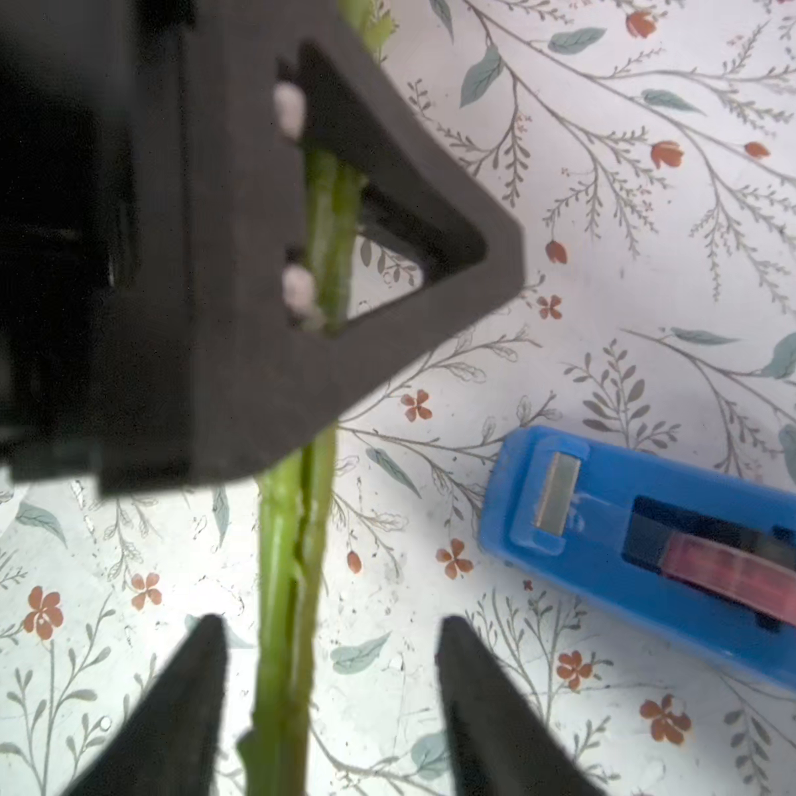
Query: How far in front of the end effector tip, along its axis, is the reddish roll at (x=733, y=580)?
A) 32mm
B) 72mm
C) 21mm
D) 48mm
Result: A
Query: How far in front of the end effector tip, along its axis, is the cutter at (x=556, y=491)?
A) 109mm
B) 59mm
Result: B
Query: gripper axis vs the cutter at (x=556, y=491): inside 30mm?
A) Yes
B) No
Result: B
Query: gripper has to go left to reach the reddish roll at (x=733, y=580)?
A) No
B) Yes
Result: A
